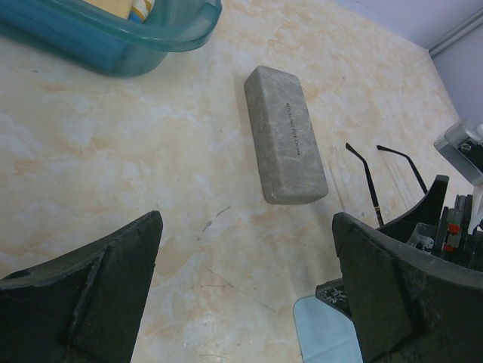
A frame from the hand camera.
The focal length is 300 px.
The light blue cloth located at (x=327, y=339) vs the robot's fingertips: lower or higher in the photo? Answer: Lower.
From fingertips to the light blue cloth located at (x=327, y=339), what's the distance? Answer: 21.5 centimeters.
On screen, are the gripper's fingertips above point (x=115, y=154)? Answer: No.
